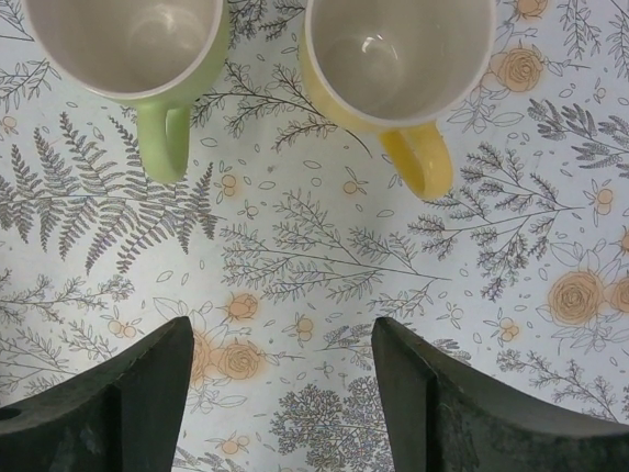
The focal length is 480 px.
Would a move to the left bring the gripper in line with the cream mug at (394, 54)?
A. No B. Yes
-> A.
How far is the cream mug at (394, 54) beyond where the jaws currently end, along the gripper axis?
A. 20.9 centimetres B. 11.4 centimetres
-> A.
